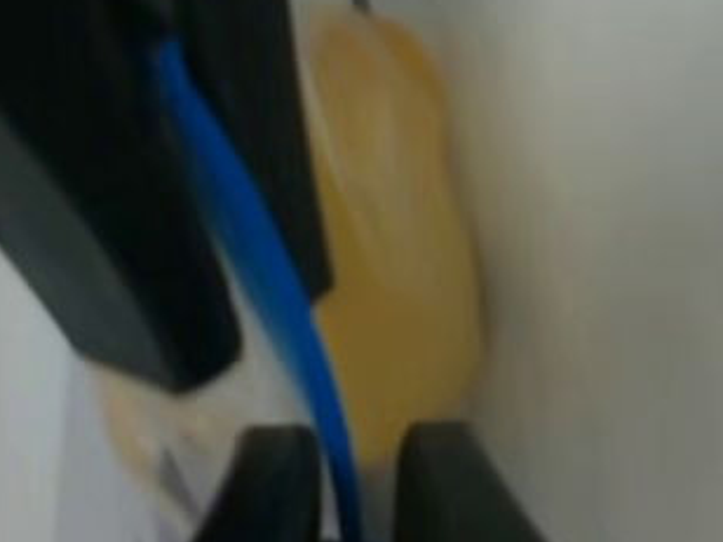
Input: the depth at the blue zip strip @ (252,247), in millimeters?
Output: 122 mm, roughly.
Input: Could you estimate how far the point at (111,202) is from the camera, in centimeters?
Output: Roughly 11.3 cm from the viewpoint.
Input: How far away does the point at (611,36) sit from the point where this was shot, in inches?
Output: Approximately 10.3 in.
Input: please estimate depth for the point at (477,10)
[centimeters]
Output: 29.1 cm.
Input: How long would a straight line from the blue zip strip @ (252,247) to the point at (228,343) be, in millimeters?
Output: About 12 mm.
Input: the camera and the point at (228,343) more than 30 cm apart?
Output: no
